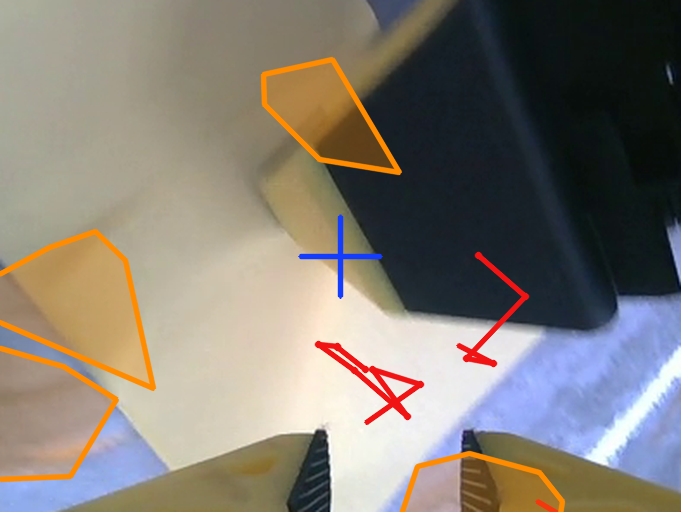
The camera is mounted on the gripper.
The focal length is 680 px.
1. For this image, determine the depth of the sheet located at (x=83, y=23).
Its depth is about 5.1 in.
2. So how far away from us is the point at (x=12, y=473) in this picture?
Close to 5.2 in.
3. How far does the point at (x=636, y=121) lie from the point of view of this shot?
Approximately 3.7 in.
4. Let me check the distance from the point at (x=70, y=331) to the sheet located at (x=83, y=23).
I'd say 2.3 in.
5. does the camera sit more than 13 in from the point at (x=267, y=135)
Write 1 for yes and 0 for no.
0
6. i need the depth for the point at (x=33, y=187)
The camera is 5.1 in from the point at (x=33, y=187).
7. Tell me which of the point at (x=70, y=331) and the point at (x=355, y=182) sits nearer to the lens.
The point at (x=355, y=182) is in front.
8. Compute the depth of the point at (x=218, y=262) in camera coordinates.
Approximately 5.7 in.
